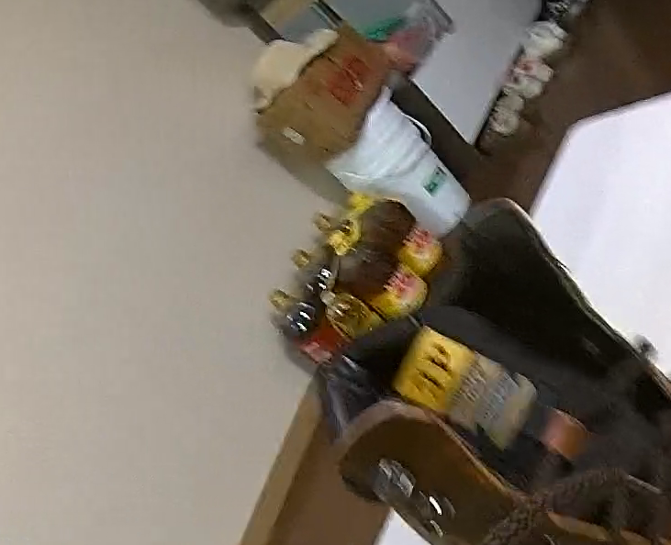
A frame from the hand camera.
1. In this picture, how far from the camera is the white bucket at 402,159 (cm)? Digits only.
207.0
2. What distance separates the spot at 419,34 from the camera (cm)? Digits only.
222.3
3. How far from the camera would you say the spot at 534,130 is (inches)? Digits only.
87.2
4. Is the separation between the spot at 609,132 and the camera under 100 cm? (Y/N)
Y
